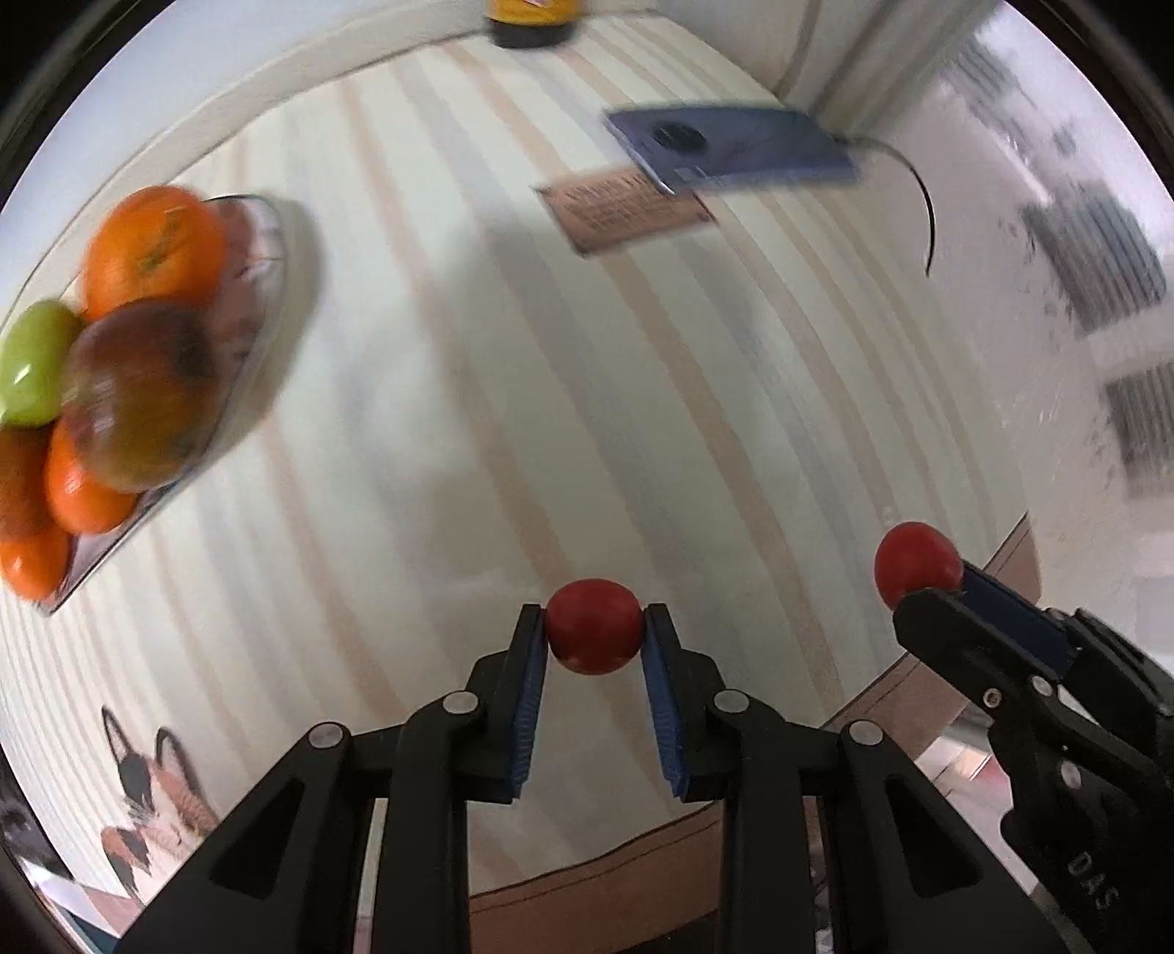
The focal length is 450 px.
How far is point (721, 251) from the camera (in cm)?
18.0
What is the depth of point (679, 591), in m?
0.163
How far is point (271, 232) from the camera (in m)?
0.130
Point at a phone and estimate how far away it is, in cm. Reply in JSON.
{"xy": [687, 147], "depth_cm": 17.8}
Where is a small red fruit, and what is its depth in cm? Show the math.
Pixel: (593, 617)
Opposite edges: (545, 626), (643, 626)
Size in pixels = 643 - 545 = 98 px
Physical size ≈ 2.5 cm
Depth = focal length × physical size / size in pixels = 450 × 2.5 / 98 = 11.5 cm
